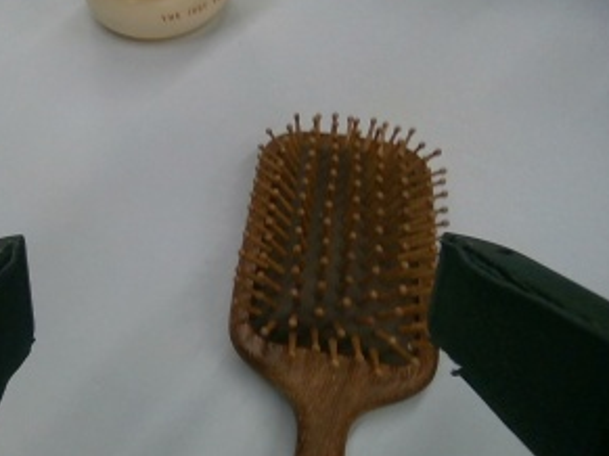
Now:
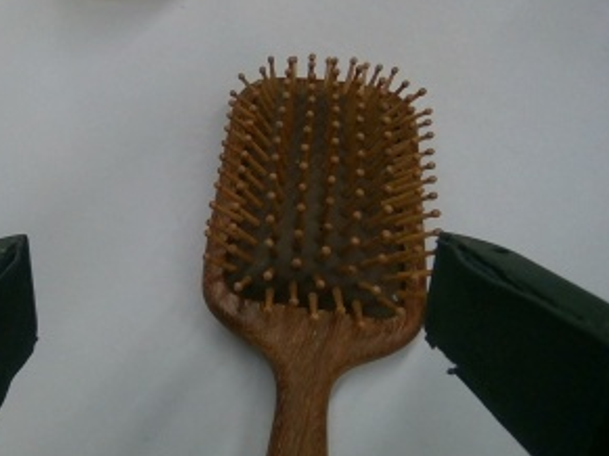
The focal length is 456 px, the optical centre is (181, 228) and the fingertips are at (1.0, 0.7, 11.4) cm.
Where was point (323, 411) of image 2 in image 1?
[341, 451]
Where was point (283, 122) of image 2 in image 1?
[308, 179]
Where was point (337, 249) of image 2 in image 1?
[357, 300]
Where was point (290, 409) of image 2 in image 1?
[309, 448]
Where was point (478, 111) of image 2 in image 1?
[490, 170]
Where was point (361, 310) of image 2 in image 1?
[377, 358]
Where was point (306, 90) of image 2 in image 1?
[329, 147]
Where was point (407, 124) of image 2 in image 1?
[423, 183]
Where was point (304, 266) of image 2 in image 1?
[326, 315]
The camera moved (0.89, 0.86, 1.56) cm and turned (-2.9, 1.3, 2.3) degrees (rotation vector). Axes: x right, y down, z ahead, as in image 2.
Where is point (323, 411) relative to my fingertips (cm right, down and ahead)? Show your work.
In image 1: (341, 451)
Lens distortion: small, but the point shifts too little to triangulate reliably
Depth by eye ≈ 14.7 cm
Right of the camera = (x - centre x) · depth / focal length = (323 - 181) · 14.7 / 456 = 4.6 cm
Down from the camera = (y - centre y) · depth / focal length = (411 - 228) · 14.7 / 456 = 5.9 cm
From the fingertips = (right, down, depth) - fingertips = (4.6, 5.9, 14.7) - (1.0, 0.7, 11.4) = (3.6, 5.2, 3.3) cm
Between the fingers? no
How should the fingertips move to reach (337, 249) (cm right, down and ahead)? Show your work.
In image 1: (357, 300)
Lens distortion: small
Corrected for the turn = (357, 300) rotated by (2.9, -1.3, -2.3) degrees = (346, 269)
Shift in y = 269 - 249 = 20 px
Pixels from centre = 269 - 228 = 41 px
Depth = (focal length · move down - pixels from centre · move ahead) / shift = (456 · 0.86 - 41 · 1.56) / 20 = (392.16 - 63.96) / 20 = 328.2 / 20 = 16.4 cm
Right of the camera = (x - centre x) · depth / focal length = (337 - 181) · 16.4 / 456 = 5.6 cm
Down from the camera = (y - centre y) · depth / focal length = (249 - 228) · 16.4 / 456 = 0.8 cm
From the fingertips = (right, down, depth) - fingertips = (5.6, 0.8, 16.4) - (1.0, 0.7, 11.4) = (4.6, 0.1, 5.0) cm
Between the fingers? no
